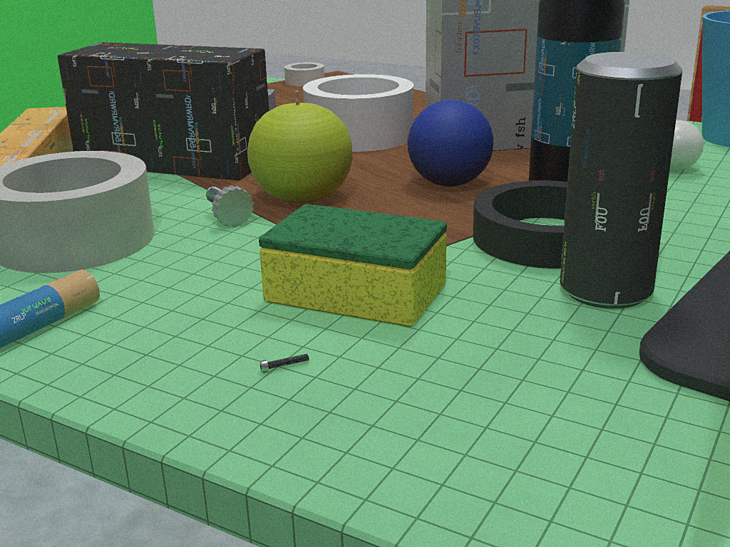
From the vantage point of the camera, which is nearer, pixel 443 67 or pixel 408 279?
pixel 408 279

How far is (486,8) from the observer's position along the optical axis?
0.71 metres

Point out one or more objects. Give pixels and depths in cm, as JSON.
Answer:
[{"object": "bolt", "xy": [282, 362], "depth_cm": 42.9}, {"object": "battery", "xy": [46, 305], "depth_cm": 46.8}]

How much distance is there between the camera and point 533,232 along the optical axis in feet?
1.72

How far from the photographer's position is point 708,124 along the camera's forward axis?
0.77 m

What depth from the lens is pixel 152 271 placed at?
0.54m

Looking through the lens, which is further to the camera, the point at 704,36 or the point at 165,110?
the point at 704,36

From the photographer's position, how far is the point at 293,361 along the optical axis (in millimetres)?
431

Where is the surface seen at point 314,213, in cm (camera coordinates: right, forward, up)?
(-3.0, 51.6, 3.6)

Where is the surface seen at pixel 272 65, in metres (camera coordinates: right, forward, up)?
(-0.628, 5.849, 1.419)

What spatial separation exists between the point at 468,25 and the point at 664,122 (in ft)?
1.02

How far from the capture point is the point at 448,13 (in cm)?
70.7

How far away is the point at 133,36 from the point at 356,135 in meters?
1.50

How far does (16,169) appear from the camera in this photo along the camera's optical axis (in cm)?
58.7

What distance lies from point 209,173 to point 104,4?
1.47 metres

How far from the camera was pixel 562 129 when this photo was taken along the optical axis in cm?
62.7

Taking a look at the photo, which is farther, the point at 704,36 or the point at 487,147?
the point at 704,36

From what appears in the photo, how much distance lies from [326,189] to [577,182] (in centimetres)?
21.9
